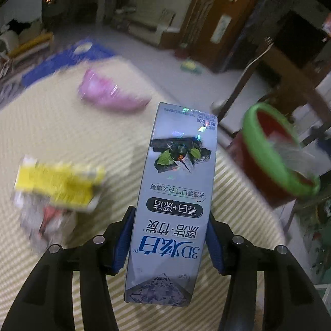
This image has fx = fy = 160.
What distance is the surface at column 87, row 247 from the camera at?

It's roughly 6.7 centimetres from the lens.

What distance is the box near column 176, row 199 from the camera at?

It's roughly 9.7 centimetres from the lens.

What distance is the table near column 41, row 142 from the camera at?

It's roughly 19.6 centimetres from the lens.

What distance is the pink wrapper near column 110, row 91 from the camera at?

It's roughly 22.4 centimetres from the lens.

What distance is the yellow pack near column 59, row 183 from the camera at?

It's roughly 13.8 centimetres from the lens.

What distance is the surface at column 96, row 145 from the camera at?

It's roughly 21.8 centimetres from the lens.

